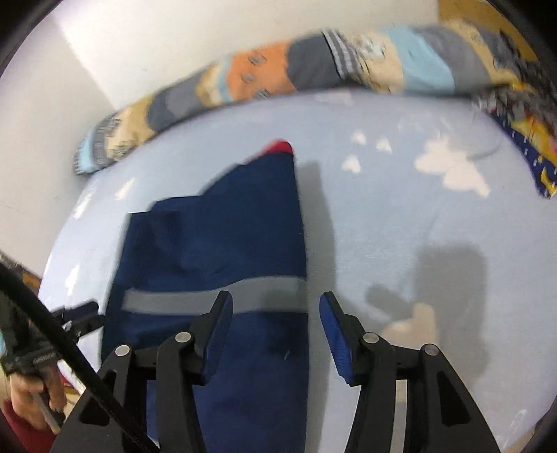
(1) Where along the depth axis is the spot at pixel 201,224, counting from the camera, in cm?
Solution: 23.7 centimeters
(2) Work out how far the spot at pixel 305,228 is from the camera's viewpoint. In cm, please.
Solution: 25.1 centimeters
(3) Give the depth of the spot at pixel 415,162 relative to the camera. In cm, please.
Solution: 24.9 centimeters
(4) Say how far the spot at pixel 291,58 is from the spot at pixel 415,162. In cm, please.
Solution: 40.6 centimeters
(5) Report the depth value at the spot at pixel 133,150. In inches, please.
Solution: 26.0 inches
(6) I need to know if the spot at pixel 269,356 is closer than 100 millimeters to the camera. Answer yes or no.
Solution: no
